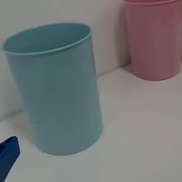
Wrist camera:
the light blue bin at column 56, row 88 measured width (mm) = 142
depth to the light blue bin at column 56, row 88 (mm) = 395
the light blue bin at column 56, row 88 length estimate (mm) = 267
